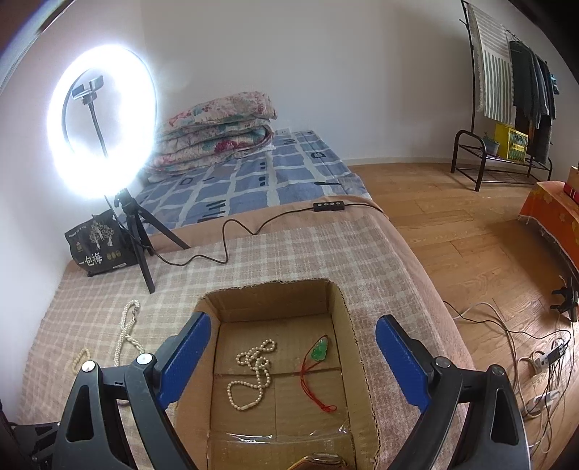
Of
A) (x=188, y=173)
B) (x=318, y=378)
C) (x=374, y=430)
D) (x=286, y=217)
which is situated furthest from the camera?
(x=188, y=173)

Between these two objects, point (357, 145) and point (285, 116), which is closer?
point (285, 116)

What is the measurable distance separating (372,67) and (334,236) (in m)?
1.47

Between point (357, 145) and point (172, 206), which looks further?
point (357, 145)

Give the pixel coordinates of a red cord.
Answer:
(305, 381)

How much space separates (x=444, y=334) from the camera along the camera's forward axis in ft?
0.76

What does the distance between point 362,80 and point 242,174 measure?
1148 mm

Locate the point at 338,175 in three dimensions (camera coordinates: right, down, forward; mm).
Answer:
(154, -244, 682)

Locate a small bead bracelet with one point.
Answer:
[78,358]

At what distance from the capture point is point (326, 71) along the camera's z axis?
1.09m

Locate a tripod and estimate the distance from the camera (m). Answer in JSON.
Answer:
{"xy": [138, 227], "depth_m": 0.364}

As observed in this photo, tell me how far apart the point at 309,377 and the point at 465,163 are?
2.18 meters

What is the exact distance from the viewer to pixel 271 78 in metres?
1.11

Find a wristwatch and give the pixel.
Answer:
(322,463)

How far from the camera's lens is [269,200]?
600mm

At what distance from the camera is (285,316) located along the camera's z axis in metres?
0.28

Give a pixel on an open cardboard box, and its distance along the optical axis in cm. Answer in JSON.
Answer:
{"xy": [344, 318], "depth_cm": 22.4}

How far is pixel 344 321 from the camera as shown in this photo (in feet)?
0.73

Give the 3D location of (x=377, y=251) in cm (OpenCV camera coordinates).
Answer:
(14.6, 0.1, 36.1)

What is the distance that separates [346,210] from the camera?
0.48 m

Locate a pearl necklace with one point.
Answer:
[267,381]

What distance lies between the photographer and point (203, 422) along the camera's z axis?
0.572 feet

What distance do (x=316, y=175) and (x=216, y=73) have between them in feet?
3.66
